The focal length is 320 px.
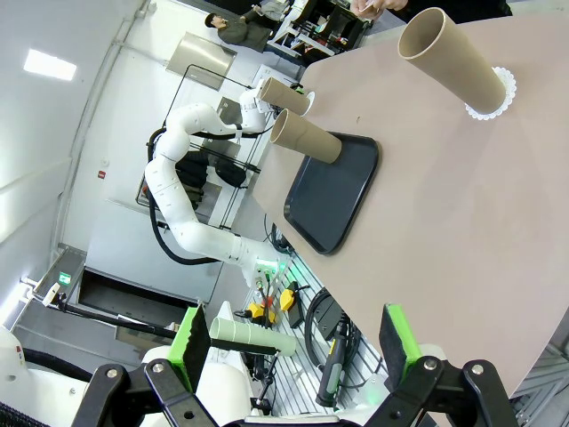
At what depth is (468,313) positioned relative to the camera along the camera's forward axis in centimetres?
33.8

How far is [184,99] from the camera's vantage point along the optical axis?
4022 millimetres

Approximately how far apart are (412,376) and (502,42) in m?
0.540

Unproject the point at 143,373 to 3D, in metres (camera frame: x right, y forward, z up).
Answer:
(-0.048, 0.093, -0.050)

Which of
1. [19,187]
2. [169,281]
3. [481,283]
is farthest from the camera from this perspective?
[169,281]

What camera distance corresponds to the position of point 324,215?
2.387 feet

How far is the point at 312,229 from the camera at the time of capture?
0.759m

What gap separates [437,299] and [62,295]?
766mm

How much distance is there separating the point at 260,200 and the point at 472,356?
0.969m

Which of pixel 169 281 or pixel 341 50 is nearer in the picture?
pixel 341 50

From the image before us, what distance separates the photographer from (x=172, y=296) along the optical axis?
5077 mm

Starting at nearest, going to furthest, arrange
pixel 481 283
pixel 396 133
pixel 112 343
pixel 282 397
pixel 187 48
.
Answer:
pixel 481 283 → pixel 396 133 → pixel 282 397 → pixel 112 343 → pixel 187 48

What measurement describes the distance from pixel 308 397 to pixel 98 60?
4.251 meters

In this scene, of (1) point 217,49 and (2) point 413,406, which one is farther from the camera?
(1) point 217,49

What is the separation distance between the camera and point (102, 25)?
285.2cm

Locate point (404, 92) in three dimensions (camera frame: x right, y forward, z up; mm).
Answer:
(242, 585, 265)

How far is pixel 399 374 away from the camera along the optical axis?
102mm

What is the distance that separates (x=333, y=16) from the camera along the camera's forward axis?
2689 millimetres

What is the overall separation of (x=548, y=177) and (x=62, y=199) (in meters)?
4.826

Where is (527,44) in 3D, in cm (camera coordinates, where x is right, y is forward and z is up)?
(36.1, 32.6, 26.7)

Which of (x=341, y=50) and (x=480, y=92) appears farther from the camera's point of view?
(x=341, y=50)

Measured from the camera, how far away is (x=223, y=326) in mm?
837

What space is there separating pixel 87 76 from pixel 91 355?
3.293 meters
